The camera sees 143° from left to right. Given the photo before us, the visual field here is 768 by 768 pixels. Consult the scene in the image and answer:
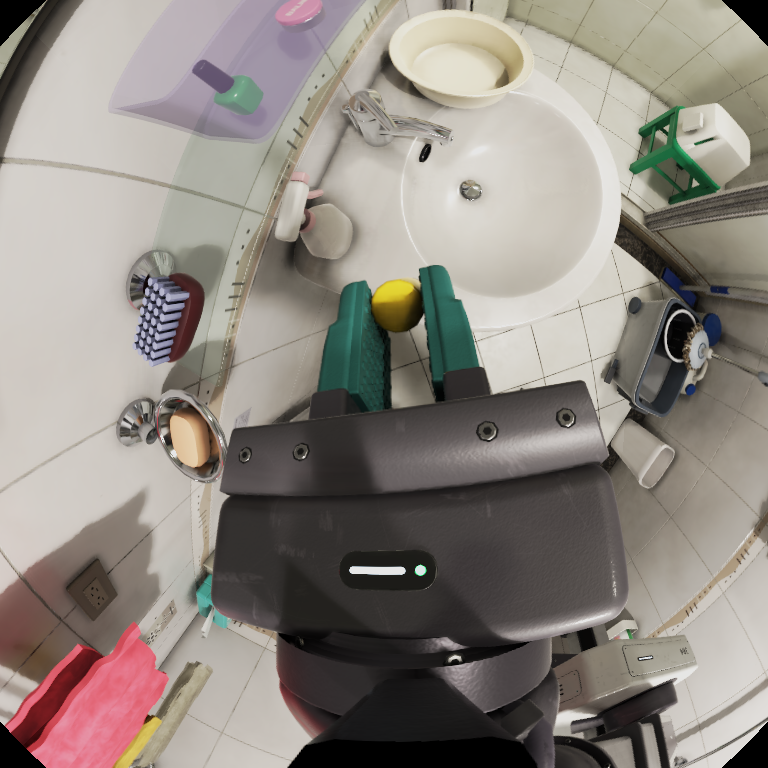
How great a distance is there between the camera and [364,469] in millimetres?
65

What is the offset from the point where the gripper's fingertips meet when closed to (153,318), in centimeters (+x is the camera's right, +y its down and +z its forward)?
(-17.7, -1.6, 5.1)

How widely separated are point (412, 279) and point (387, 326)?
3.4 centimetres

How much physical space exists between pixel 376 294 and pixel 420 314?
1.8 centimetres

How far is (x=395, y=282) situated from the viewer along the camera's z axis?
107 mm

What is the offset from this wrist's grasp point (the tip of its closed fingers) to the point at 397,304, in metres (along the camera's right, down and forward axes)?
(-0.003, 0.003, -0.017)

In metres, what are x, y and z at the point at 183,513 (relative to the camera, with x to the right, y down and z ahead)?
(-0.386, 0.249, 0.469)

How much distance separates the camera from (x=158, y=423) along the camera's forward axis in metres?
0.285

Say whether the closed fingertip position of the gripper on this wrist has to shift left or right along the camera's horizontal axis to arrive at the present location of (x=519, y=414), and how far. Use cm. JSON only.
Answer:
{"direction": "right", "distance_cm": 2.1}

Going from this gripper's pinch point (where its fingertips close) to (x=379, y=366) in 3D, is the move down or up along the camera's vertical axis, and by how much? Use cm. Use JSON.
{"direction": "down", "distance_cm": 2.6}

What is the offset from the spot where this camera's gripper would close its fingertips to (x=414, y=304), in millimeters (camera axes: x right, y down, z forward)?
(3, 3, -18)

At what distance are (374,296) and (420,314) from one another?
0.018 meters

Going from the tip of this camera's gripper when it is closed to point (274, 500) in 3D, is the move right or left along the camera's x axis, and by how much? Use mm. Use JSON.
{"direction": "left", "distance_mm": 34}

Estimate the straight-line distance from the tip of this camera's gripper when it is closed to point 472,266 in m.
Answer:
0.437

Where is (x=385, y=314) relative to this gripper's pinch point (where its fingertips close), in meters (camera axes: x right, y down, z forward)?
(-0.007, 0.006, -0.015)

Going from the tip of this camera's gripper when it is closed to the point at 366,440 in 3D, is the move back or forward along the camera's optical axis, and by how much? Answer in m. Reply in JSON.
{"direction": "back", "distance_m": 0.059}

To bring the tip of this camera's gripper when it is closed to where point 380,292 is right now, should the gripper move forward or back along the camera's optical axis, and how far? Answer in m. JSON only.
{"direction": "back", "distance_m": 0.018}

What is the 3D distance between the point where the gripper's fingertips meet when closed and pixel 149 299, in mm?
193

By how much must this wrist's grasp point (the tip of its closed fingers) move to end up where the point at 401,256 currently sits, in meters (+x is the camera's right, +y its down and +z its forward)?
(0.019, -0.168, 0.329)

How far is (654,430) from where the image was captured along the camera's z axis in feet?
3.513
